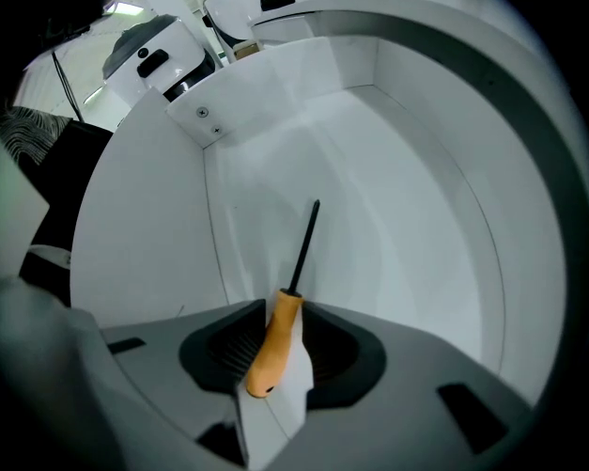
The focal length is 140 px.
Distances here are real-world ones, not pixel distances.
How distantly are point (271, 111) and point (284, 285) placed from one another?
20.8 centimetres

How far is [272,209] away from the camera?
133 mm

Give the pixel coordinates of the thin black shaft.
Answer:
[304, 243]

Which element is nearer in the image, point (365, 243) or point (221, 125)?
point (365, 243)

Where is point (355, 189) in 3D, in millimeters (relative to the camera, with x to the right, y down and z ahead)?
(57, -42, 123)

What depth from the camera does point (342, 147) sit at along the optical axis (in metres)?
0.13

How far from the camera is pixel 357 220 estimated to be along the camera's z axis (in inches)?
4.66

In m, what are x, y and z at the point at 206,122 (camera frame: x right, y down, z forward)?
(-0.112, -0.146, 0.134)

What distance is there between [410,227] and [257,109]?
0.22 metres

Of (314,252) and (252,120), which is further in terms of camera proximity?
(252,120)

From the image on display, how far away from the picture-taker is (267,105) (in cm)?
14.2

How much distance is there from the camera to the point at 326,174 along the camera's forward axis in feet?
0.42

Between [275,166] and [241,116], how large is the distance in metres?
0.10

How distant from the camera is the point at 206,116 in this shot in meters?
0.13

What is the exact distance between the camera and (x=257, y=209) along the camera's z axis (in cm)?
13.6

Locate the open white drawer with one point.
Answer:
(144,230)

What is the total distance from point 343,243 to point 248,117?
7.57 inches

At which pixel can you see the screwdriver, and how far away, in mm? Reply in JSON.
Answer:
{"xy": [279, 337], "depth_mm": 102}

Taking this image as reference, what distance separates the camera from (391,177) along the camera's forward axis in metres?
0.12
